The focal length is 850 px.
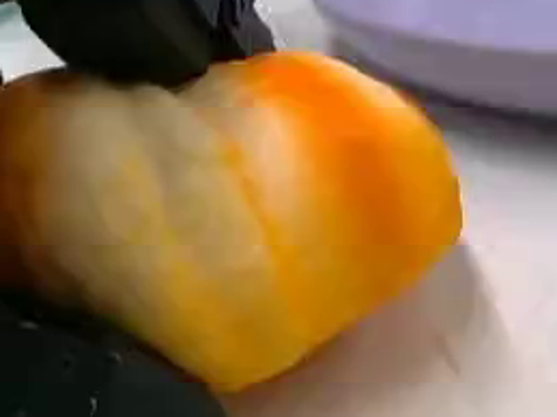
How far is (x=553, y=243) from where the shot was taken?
17.9 cm

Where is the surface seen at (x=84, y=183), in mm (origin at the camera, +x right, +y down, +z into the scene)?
(-26, -3, 114)

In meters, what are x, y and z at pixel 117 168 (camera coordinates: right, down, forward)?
(-0.022, -0.006, 0.115)

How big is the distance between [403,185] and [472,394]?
0.037 metres

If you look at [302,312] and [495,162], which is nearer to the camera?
[302,312]

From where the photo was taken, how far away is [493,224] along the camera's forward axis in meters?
0.187

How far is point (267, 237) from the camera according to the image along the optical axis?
12.1 cm

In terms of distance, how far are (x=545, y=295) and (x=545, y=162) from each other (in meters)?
0.050

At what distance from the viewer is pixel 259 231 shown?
0.120 metres

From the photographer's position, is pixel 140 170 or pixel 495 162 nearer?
pixel 140 170

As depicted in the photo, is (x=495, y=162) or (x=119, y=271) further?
(x=495, y=162)

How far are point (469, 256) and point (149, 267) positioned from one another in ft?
0.277

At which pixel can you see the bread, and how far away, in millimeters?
(224,209), 119 millimeters

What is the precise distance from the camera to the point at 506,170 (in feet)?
0.674

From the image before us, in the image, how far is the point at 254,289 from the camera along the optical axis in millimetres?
119

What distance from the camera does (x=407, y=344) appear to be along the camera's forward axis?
0.158m

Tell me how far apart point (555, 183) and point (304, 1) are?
0.167 metres

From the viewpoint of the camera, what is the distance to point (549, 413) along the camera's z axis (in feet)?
0.460
